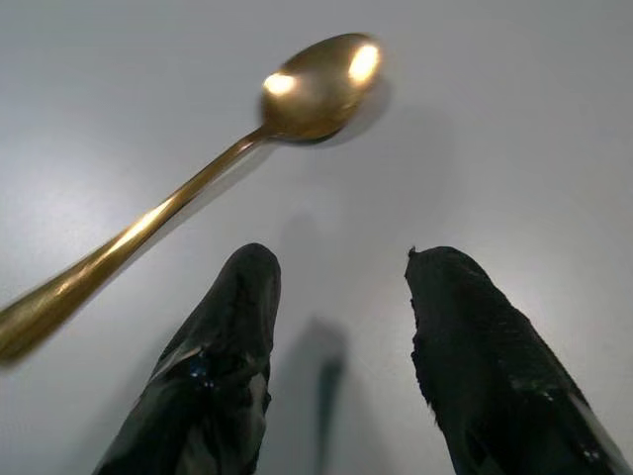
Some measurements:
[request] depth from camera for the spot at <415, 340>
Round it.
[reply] roughly 0.09m
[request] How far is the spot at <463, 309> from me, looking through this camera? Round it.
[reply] roughly 0.07m
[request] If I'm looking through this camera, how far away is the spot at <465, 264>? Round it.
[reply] roughly 0.09m
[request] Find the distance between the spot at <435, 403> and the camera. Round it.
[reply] roughly 0.08m
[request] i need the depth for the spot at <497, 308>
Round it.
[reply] roughly 0.07m
